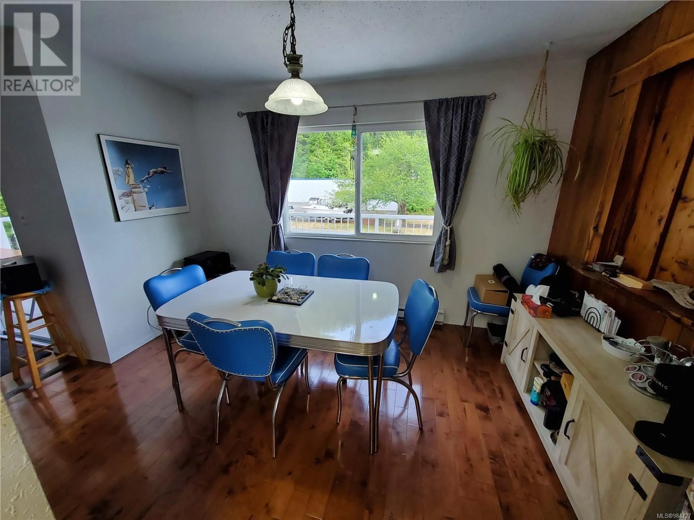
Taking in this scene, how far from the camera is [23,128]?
1876 mm

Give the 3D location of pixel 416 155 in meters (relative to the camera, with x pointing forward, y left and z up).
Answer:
(2.71, -0.71, 1.06)

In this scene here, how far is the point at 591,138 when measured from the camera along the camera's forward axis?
2064mm

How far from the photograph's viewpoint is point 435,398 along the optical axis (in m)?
1.95

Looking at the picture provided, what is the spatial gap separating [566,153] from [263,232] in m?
3.16

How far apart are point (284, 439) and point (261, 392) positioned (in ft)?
1.50

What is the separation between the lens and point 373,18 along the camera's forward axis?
5.46 ft

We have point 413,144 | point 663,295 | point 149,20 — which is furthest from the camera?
point 413,144

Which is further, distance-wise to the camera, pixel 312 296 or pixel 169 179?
pixel 169 179

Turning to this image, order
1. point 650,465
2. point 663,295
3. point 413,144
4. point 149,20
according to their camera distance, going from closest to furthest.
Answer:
point 650,465, point 663,295, point 149,20, point 413,144

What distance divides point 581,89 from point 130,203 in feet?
13.1

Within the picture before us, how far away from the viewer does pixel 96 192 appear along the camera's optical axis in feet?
7.11

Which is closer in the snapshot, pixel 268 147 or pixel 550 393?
pixel 550 393

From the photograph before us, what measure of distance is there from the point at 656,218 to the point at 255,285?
2.43m

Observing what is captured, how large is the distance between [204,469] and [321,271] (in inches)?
60.1

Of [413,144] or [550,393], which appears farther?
[413,144]

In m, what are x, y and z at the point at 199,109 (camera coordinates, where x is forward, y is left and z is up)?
(3.09, 1.70, 1.74)

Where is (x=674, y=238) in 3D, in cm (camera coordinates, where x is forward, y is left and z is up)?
(142, -173, 11)

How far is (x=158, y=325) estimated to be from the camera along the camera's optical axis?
2711mm

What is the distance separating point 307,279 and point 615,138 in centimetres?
237

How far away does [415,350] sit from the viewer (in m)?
1.53

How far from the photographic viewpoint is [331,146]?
2920 millimetres

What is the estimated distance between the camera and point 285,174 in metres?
2.97
